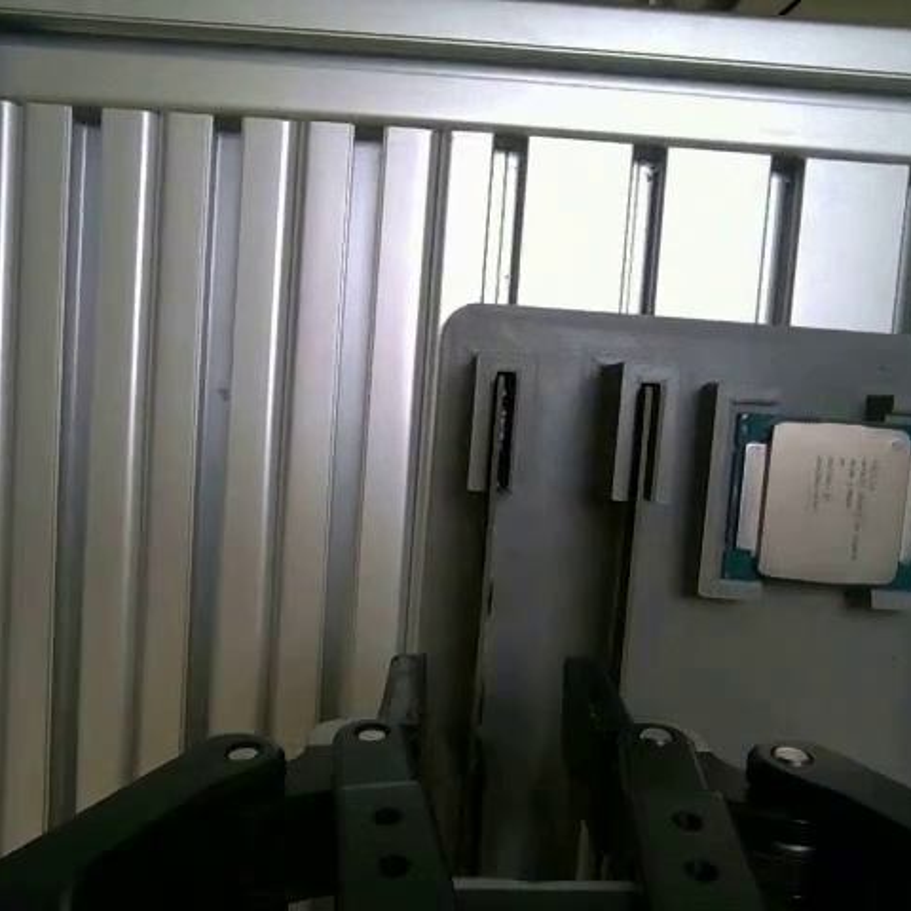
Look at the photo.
Q: To push the square metal-lidded processor toward the ram, which side of the square metal-lidded processor does my hand go on, right or left, from the camera's view?
A: right
Q: After trading the spots of the ram and the square metal-lidded processor, which way would the ram have moved in the picture, left or right?
A: right
